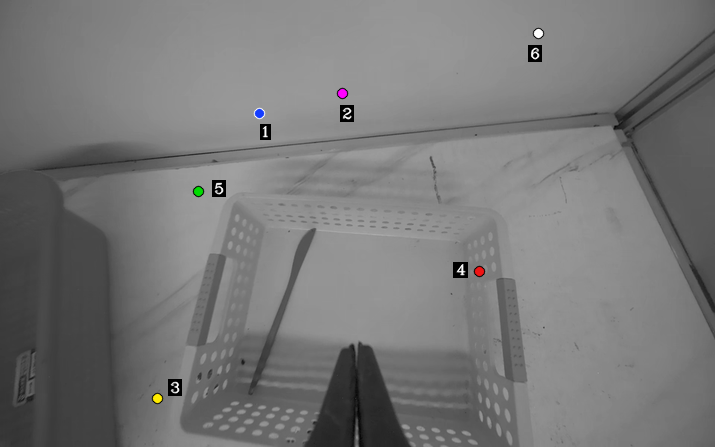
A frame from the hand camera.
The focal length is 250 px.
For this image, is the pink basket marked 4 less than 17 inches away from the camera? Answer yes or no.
Yes.

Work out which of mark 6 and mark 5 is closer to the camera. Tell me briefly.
Looks like mark 6.

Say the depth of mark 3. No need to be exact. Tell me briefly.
The camera is 11 inches from mark 3.

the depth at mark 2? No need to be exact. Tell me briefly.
That's 13 inches.

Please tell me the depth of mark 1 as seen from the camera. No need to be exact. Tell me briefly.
It's roughly 14 inches from the lens.

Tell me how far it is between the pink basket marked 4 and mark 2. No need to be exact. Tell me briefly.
10 inches or so.

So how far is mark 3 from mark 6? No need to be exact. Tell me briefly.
Just about 22 inches.

